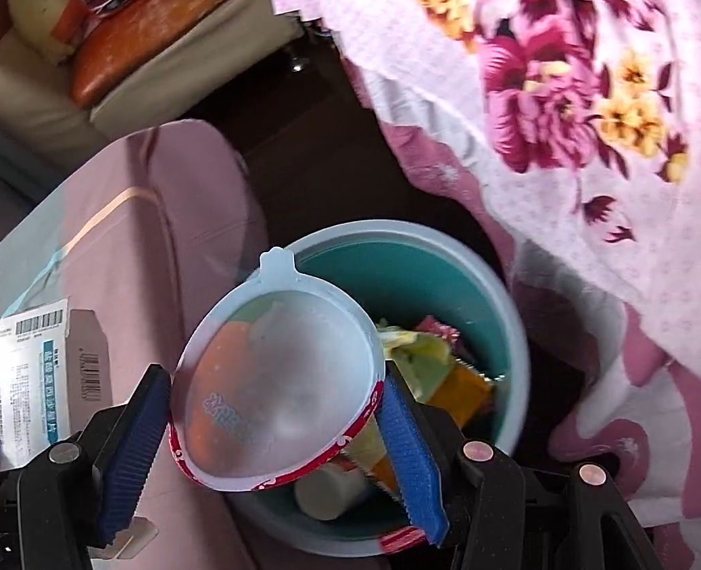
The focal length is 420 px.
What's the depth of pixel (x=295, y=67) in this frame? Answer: 117.0 centimetres
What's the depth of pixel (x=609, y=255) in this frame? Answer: 21.7 centimetres
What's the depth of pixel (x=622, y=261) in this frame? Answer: 20.9 centimetres
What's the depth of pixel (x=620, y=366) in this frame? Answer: 23.9 centimetres
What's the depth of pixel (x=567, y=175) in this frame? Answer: 25.4 centimetres
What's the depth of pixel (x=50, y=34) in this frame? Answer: 89.2 centimetres
